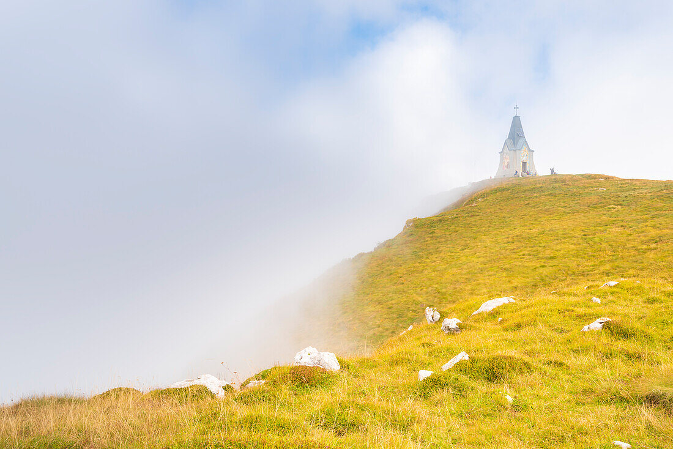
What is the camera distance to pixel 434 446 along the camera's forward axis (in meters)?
5.66

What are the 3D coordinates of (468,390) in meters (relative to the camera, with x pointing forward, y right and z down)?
(8.03, 3.57, 4.50)

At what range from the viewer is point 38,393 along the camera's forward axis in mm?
12555

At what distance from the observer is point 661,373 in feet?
23.8

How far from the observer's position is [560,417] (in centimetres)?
650

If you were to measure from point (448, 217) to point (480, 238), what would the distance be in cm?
1439

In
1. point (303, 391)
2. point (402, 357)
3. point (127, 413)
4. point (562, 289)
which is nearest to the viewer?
point (127, 413)

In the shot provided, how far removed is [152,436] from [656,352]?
13.7 meters

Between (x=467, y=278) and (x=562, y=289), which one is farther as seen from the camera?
(x=467, y=278)

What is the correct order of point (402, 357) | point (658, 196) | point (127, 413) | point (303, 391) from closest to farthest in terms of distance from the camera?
point (127, 413), point (303, 391), point (402, 357), point (658, 196)

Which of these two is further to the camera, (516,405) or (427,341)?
(427,341)

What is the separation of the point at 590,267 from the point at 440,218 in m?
31.4

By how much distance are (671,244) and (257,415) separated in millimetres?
34713

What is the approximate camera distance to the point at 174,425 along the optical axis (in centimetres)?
560

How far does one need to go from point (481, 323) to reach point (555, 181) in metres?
62.4

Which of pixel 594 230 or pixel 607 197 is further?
pixel 607 197

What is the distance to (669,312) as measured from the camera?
11656 mm

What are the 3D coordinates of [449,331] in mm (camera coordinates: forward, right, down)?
(15156, 5804, 5459)

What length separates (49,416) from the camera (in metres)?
6.64

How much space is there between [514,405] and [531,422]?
2.53ft

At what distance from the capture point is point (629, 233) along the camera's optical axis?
29.4 metres

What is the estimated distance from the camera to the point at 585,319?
12.8m

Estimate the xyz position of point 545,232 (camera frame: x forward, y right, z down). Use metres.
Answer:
(35.81, 25.25, 1.00)
